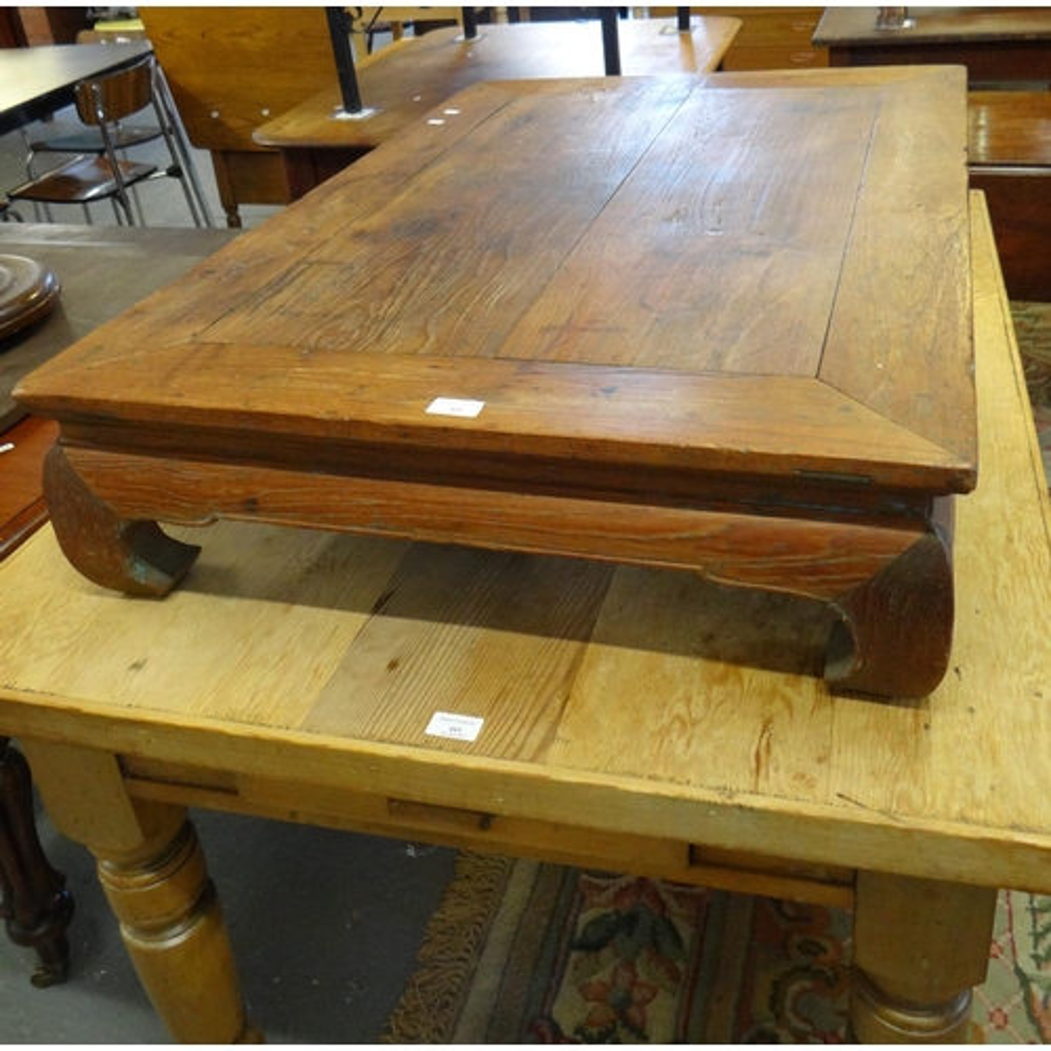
Prompt: How far is the turned wooden table leg near x=152, y=892 from where the picture was taken? Reply in plain English.
Response: The image puts the turned wooden table leg near x=152, y=892 at a depth of 1.90 m.

Prompt: Roughly how far is the dark wooden chair near x=112, y=139 from the hardwood low coffee table near x=581, y=356 in the actual scene? Reply in plain English.
Response: From the dark wooden chair near x=112, y=139 to the hardwood low coffee table near x=581, y=356 it is 3.20 m.

Prompt: Find the distance between the hardwood low coffee table near x=581, y=356 and the camera. Reply in plain English.
Response: In camera coordinates, the hardwood low coffee table near x=581, y=356 has a depth of 1.69 m.

Prompt: Please compute the straight-line distance between the turned wooden table leg near x=152, y=892 and the spot at pixel x=440, y=606. Reply in plain English.
Response: The spot at pixel x=440, y=606 lies at a distance from the turned wooden table leg near x=152, y=892 of about 0.45 m.

Prompt: What's the camera depth reading for the dark wooden chair near x=112, y=139? Reply in plain English.
Response: From where the picture was taken, the dark wooden chair near x=112, y=139 is about 4.56 m away.

Prompt: Tell me how far into the scene the scroll foot leg near x=898, y=623 sits, measured from the camera. Reply in plain English.
Response: Relative to the camera, the scroll foot leg near x=898, y=623 sits at a depth of 1.54 m.

Prompt: distance camera the spot at pixel x=862, y=234
Reply in plain English.
Response: Measured from the camera, the spot at pixel x=862, y=234 is 1.89 m away.

